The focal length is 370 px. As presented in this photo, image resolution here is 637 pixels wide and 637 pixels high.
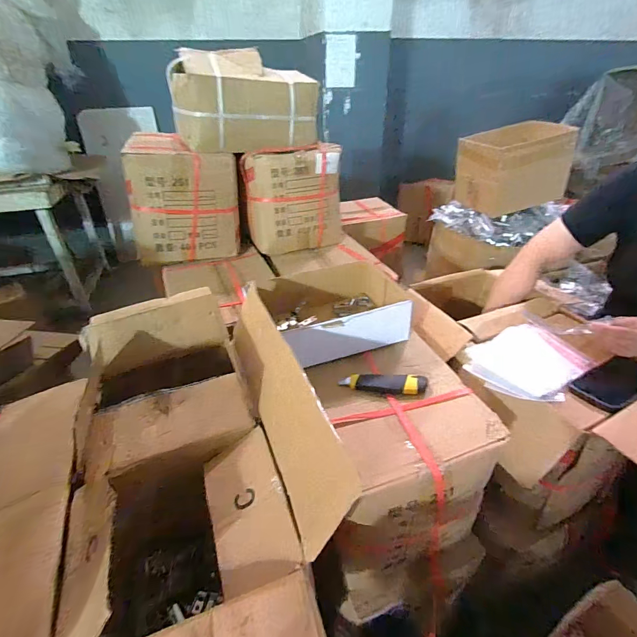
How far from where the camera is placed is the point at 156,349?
0.730 meters

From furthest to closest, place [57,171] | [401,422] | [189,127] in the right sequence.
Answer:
[57,171], [189,127], [401,422]

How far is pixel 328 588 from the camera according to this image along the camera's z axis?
0.591 meters

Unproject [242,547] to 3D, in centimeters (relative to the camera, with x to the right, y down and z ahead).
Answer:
(-10.2, 30.7, 49.0)

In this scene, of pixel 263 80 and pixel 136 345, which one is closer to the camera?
pixel 136 345

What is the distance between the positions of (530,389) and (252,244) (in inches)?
35.98

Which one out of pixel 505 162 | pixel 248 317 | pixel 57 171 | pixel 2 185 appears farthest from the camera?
pixel 57 171

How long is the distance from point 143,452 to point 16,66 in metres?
2.471

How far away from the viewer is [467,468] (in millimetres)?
543

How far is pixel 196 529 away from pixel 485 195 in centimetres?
139.0

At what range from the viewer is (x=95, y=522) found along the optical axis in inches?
17.97

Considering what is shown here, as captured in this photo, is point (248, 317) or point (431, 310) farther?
point (431, 310)

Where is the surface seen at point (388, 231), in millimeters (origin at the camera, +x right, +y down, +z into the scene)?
(288, -359, 1500)

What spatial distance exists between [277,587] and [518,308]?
746mm

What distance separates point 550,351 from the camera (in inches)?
27.22

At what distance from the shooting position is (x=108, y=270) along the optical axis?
2452mm

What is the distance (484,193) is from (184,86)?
1067mm

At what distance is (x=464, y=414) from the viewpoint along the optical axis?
23.67 inches

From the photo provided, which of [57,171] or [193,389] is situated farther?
[57,171]

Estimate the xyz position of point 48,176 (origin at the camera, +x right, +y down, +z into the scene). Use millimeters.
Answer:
(-1366, -718, 1849)

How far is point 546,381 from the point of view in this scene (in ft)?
2.104

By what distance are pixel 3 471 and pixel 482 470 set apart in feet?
2.505

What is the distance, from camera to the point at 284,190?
3.571 feet
